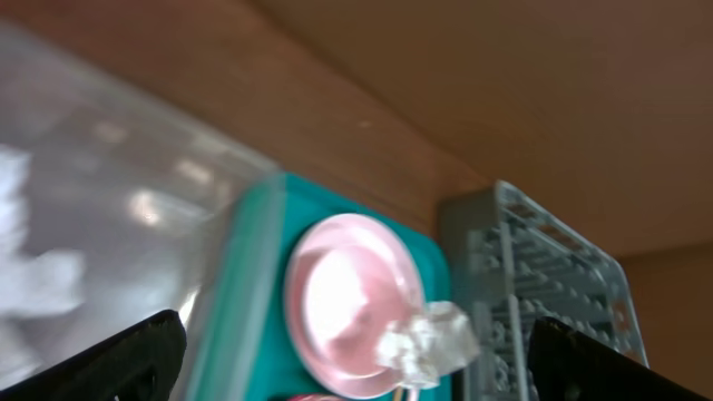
The horizontal direction the teal tray @ (279,379) must move in the image to reach the white napkin @ (427,346) is right.
Vertical direction in the photo, the pale pink plate @ (352,284) to the white napkin @ (427,346): down.
Given the location of the pale pink plate @ (352,284), the move that brings the teal tray @ (279,379) there in camera terms is 6.3 cm right, 6.6 cm up and 7.5 cm forward.
